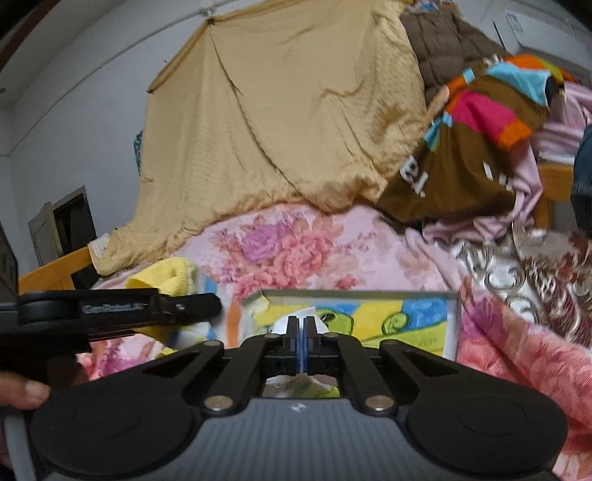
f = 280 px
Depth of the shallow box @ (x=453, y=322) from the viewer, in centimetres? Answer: 30.1
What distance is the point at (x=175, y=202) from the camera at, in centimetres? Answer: 92.8
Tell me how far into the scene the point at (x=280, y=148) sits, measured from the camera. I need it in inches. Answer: 33.6
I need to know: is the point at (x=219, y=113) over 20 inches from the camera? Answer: Yes
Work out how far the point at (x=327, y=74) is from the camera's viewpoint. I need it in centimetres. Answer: 88.8
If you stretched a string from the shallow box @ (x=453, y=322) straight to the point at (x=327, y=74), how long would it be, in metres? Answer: 0.987
